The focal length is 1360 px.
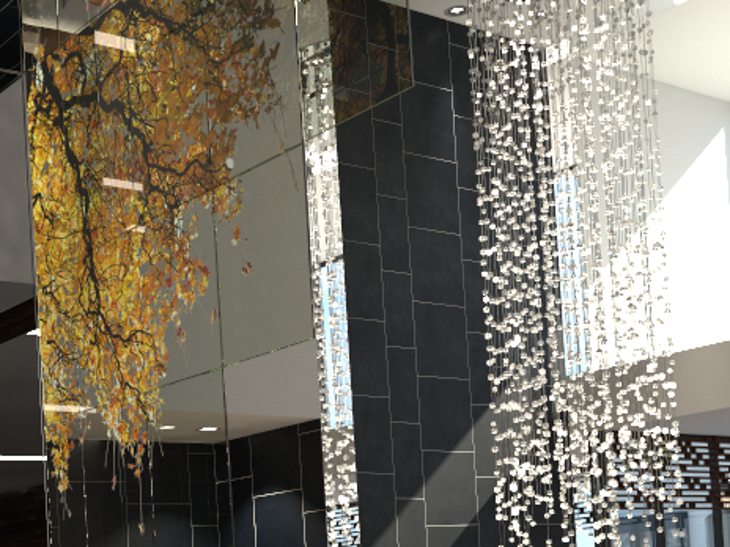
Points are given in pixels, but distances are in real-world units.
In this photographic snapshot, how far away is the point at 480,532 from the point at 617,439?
5.79 feet

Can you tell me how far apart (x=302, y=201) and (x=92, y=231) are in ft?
3.93

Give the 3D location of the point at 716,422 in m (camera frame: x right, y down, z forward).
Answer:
(2.85, 1.23, 11.45)

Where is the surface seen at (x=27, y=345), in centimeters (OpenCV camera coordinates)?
(-82, 16, 328)

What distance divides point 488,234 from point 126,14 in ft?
21.3

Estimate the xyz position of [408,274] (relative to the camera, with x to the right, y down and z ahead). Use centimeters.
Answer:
(31, 2, 1045)

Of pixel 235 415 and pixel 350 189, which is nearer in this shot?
pixel 235 415

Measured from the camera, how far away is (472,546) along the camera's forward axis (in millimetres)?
10288

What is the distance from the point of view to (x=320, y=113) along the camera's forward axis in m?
4.06

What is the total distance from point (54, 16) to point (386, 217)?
7288 mm

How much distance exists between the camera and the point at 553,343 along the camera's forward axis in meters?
9.40

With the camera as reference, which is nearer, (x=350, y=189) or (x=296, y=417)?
(x=296, y=417)

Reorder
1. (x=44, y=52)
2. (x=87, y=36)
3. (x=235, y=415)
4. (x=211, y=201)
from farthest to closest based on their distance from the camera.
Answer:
(x=235, y=415), (x=87, y=36), (x=211, y=201), (x=44, y=52)

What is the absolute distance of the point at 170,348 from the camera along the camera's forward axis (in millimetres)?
4519

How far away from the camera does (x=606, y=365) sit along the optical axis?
371 inches

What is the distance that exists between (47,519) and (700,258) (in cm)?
1047

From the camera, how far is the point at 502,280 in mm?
9650

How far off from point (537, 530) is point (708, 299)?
3225 millimetres

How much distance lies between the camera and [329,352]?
9762 mm

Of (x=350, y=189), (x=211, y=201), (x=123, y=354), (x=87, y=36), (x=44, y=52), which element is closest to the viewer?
(x=44, y=52)

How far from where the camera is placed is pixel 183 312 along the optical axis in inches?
176

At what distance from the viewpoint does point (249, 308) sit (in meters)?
4.21

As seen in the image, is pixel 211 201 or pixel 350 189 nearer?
pixel 211 201
